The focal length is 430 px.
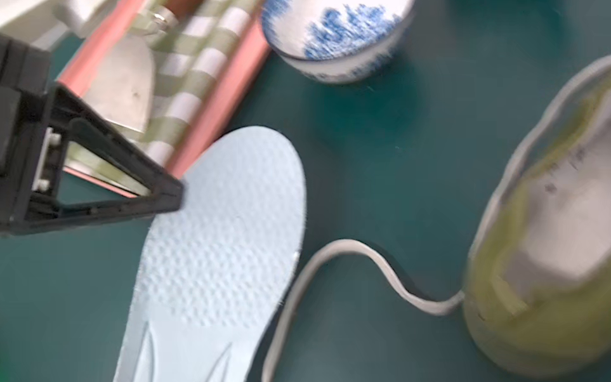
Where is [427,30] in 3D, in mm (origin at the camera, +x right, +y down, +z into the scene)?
(102, -124, 373)

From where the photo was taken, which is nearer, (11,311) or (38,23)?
(38,23)

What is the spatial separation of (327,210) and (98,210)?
6.06 inches

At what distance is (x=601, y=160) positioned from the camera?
0.757ft

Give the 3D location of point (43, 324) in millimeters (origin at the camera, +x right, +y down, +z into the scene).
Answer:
(-204, 97, 321)

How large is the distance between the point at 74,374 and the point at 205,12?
1.125ft

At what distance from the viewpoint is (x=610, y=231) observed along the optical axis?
8.69 inches

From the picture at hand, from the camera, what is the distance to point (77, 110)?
0.203 meters

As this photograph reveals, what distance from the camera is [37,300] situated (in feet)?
1.101

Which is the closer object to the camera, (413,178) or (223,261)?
(223,261)

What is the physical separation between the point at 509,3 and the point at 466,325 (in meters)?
0.257

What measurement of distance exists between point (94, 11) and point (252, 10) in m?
0.237

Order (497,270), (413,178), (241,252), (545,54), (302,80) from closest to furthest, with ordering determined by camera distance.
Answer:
(497,270), (241,252), (413,178), (545,54), (302,80)

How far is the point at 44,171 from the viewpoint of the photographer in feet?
0.617

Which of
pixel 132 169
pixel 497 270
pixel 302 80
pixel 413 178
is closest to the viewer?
pixel 497 270

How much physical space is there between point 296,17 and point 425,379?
29.1 cm

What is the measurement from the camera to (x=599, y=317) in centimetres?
18.6

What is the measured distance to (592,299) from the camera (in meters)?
0.186

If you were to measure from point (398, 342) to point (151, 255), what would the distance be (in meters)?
0.158

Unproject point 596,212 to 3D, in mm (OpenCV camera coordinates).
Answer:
(153, 12, 227)

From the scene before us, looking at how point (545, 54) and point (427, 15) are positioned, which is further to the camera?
point (427, 15)

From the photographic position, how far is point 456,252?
0.878 ft

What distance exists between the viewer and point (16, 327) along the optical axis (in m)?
0.327
